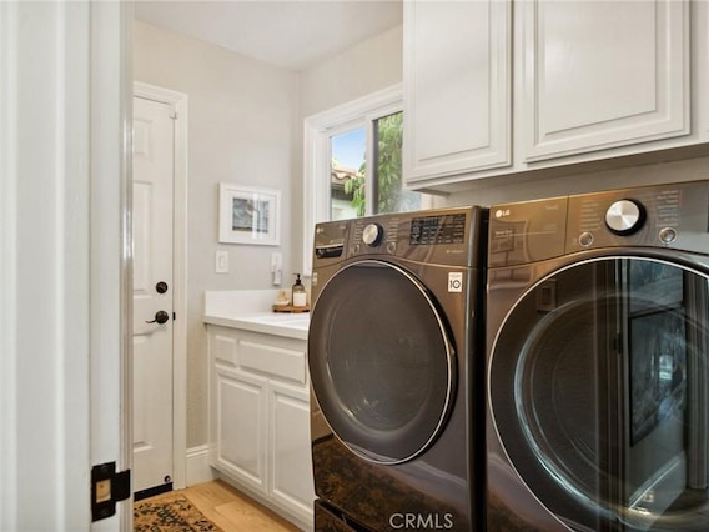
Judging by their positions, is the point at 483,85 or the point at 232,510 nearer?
the point at 483,85

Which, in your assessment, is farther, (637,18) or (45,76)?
(637,18)

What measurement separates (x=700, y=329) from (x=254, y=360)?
183 centimetres

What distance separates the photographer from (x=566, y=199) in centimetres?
101

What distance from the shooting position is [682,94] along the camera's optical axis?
115 cm

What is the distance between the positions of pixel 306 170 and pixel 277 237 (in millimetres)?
463

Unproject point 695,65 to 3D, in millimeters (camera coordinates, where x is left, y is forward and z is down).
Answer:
(-821, 1136, -482)

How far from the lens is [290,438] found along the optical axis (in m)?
2.04

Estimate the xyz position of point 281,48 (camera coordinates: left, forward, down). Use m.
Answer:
(0.42, 2.72, -1.25)

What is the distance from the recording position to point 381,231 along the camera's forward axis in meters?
1.37

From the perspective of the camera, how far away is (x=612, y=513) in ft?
3.08

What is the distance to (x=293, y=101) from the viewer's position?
3079mm

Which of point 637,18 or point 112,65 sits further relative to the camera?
point 637,18

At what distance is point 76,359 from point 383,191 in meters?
2.31

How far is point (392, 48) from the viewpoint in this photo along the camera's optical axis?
2443 millimetres

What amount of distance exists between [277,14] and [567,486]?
2.34 m

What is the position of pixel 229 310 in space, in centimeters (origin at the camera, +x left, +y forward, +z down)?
(73, 274, 26)

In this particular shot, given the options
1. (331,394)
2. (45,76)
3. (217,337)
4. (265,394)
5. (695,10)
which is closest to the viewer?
(45,76)

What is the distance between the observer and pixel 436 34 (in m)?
1.70

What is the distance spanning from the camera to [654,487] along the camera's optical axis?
0.92 meters

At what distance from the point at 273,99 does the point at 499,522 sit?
2644 millimetres

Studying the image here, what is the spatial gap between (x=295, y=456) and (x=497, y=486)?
1.13 m

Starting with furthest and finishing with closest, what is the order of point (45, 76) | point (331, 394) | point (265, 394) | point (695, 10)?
point (265, 394)
point (331, 394)
point (695, 10)
point (45, 76)
